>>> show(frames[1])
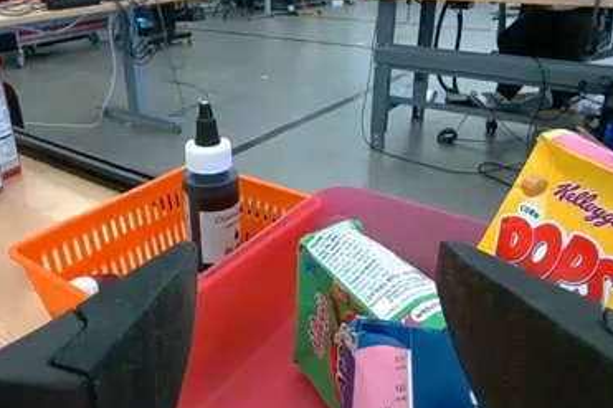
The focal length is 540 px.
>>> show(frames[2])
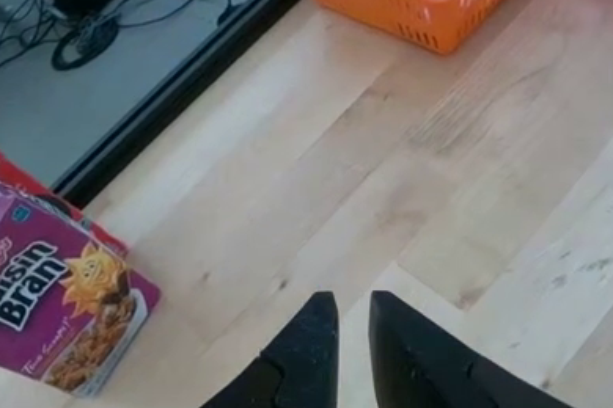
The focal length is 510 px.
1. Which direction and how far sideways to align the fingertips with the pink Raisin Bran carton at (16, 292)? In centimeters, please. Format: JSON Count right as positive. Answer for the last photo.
{"right_cm": -14.2}
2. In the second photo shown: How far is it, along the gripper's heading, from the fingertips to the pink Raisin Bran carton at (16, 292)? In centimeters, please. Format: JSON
{"estimate_cm": 11.1}
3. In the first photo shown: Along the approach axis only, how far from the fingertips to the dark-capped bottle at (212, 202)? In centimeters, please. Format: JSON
{"estimate_cm": 19.5}
